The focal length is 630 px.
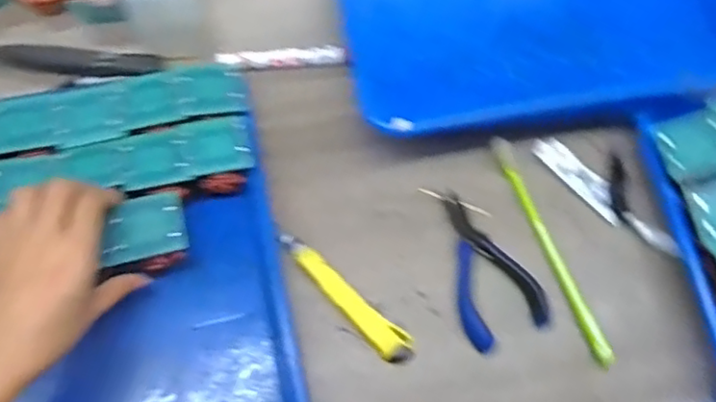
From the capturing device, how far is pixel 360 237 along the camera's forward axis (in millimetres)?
505

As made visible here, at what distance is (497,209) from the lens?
50.2cm

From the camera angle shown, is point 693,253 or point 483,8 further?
point 483,8

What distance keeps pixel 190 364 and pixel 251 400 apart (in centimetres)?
5.4

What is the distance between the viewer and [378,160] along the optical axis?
529mm

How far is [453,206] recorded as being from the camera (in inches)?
20.06

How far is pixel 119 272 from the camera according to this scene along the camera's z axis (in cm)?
43.3

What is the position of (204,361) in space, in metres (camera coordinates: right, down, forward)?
(-0.113, 0.118, 0.461)

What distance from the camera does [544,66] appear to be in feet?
1.74

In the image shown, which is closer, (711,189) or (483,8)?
(711,189)

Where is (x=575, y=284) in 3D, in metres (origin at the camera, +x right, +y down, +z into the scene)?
(0.168, 0.064, 0.483)

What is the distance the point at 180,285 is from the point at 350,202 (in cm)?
14.8

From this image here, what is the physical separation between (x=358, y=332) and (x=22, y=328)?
220mm

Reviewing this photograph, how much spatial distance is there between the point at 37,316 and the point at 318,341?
0.612ft

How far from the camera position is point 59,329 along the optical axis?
37.3cm

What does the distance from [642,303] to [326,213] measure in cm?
25.2

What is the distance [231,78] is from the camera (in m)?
0.49

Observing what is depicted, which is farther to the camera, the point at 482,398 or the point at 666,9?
the point at 666,9

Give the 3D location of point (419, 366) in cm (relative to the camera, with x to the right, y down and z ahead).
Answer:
(4.5, 12.1, 45.7)

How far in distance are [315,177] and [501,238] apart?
0.16 metres

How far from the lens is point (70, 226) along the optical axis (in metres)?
0.40
